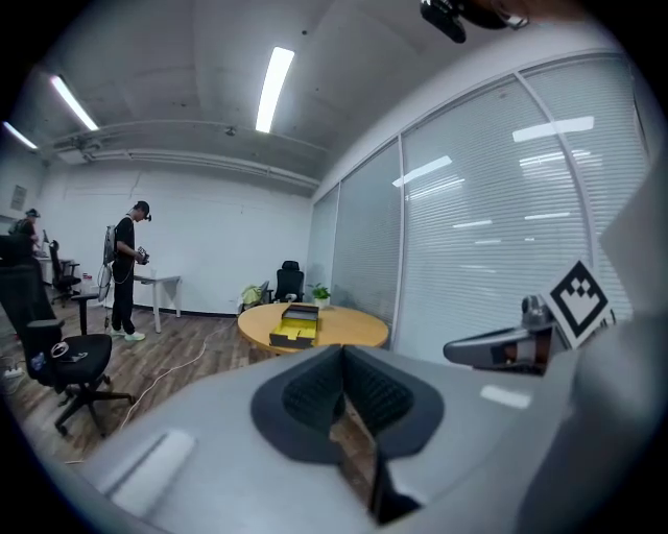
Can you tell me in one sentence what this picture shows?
A gripper is held up in an office-like room with a round table, black office chairs, blinds behind glass panels, and people standing or sitting on the left.
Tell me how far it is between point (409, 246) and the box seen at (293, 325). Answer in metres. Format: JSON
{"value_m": 0.93}
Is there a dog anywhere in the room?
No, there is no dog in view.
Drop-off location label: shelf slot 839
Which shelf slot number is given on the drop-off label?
Shelf slot 839
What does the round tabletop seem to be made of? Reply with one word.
Wood
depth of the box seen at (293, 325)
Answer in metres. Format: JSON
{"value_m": 0.83}
